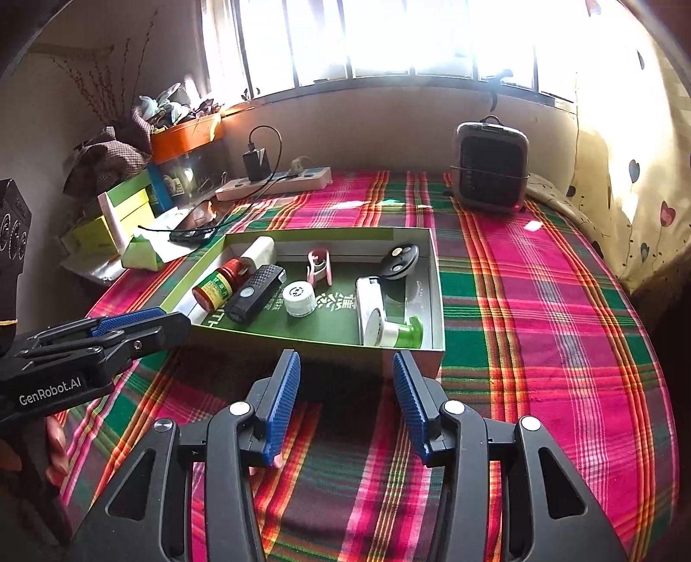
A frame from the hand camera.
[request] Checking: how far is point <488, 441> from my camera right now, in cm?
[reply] 6.3
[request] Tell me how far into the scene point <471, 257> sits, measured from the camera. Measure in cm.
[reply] 26.8
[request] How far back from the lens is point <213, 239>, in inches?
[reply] 14.9
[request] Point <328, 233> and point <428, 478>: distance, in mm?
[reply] 238
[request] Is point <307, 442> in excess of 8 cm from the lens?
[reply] yes
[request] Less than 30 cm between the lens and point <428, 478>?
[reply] yes
